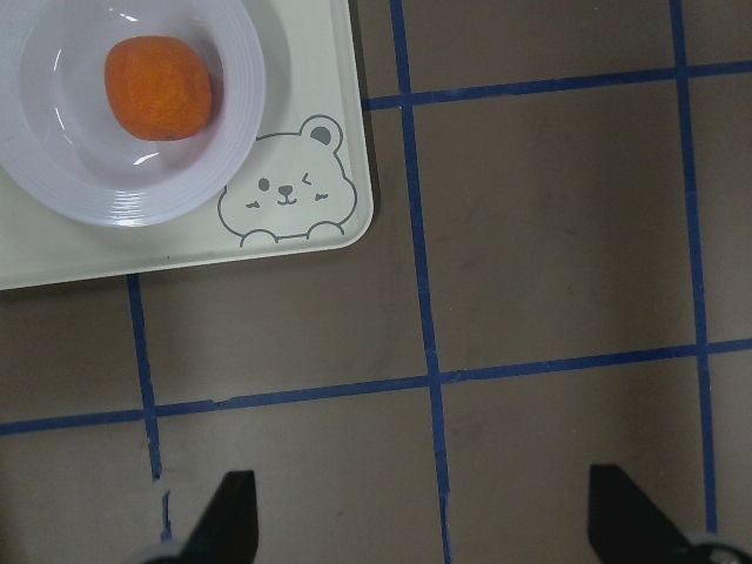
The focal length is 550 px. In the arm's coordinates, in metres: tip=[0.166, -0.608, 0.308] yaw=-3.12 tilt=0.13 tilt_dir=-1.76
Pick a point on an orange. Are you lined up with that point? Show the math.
Orange: at (158, 87)
Where the gripper would land: (384, 353)
Gap right in the picture ~ -0.165 m
Gap up in the picture ~ 0.207 m
Picture right, in the arm's axes = (cos(yaw), sin(yaw)) = (cos(-3.12), sin(-3.12)) = (-1.000, -0.022)
Picture up, in the arm's axes = (-sin(yaw), cos(yaw)) = (0.022, -1.000)
Move = gap right * picture right + gap up * picture up = -0.165 * (-1.000, -0.022) + 0.207 * (0.022, -1.000) = (0.170, -0.203) m
New position = tip + move = (0.166, -0.608) + (0.170, -0.203) = (0.336, -0.811) m
Distance to move = sqrt(0.170**2 + (-0.203)**2) = 0.265 m
Lined up (within 0.02 m)? 0.265 >= 0.02, so no
